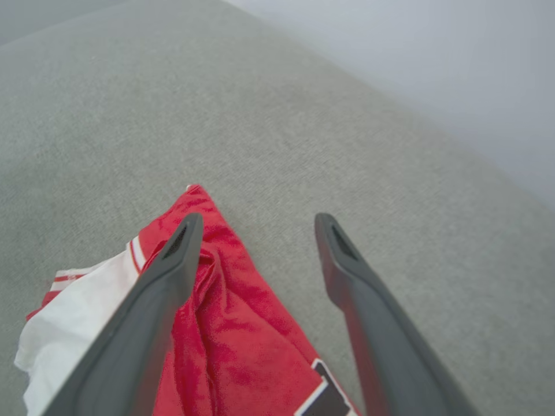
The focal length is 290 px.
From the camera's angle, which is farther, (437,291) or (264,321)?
(437,291)

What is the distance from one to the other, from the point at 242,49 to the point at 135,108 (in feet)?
0.61

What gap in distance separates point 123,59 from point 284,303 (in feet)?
1.24

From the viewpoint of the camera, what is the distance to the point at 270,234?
0.24 m

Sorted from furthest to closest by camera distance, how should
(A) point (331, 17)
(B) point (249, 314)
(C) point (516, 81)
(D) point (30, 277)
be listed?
(A) point (331, 17) > (C) point (516, 81) > (D) point (30, 277) > (B) point (249, 314)

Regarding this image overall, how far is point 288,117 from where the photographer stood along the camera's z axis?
1.045ft

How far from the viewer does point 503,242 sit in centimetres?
26.1

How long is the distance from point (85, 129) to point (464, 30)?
0.52 meters

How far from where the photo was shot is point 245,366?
0.536ft

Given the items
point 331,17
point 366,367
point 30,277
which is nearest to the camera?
point 366,367

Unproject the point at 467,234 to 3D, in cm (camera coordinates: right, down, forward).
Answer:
(16.7, 2.3, 25.9)

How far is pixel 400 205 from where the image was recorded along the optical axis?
0.27 m

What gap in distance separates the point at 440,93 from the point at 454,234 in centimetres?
33.2

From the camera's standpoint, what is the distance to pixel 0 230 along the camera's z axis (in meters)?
0.23

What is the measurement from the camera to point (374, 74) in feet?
1.82

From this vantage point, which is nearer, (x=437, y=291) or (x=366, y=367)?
(x=366, y=367)

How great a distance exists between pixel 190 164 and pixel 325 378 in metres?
0.21

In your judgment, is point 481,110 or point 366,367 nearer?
point 366,367

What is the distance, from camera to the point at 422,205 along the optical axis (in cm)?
27.1

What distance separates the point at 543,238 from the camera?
0.891 ft

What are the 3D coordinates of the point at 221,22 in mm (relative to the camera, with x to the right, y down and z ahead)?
(-92, -302, 446)

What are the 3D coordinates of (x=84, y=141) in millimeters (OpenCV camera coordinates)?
(-201, -70, 276)

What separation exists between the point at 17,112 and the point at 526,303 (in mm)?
541
